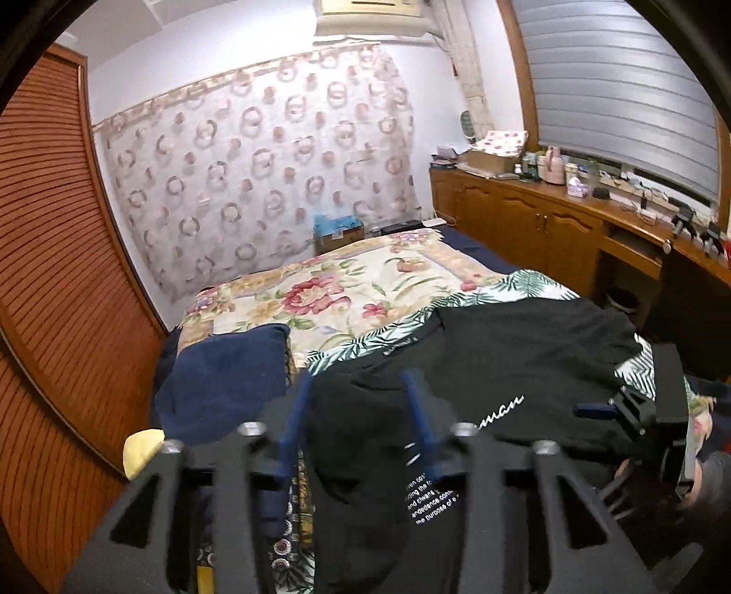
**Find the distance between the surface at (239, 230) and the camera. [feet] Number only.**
6.0

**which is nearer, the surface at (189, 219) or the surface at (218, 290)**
surface at (218, 290)

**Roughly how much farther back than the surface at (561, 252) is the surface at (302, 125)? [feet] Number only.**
1.3

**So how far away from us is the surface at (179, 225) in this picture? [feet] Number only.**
5.4

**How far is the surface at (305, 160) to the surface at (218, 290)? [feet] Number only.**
3.6

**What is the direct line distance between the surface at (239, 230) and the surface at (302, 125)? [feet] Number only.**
2.8

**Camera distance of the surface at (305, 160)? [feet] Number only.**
5.8

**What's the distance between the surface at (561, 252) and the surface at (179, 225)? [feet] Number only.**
7.9

